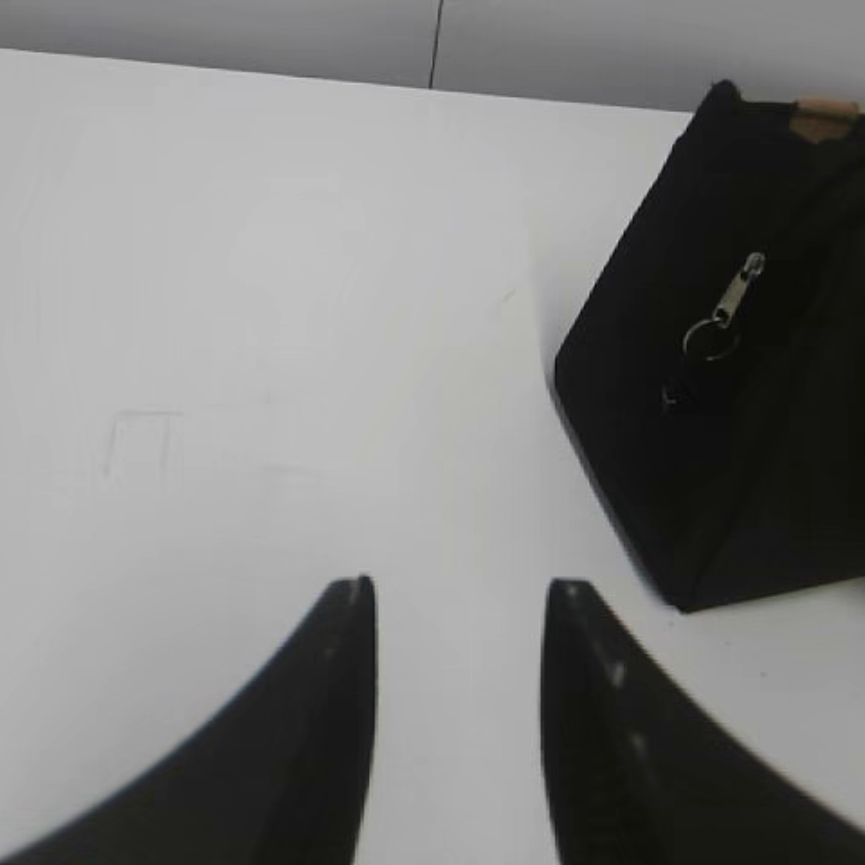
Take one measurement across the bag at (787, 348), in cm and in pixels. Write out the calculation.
Real size: about 21.2 cm
Edges: (787, 105), (787, 590)
Size in the image = 590 - 105 = 485 px
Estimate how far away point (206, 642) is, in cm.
37.6
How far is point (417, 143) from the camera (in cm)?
66.0
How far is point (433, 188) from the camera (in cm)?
62.4
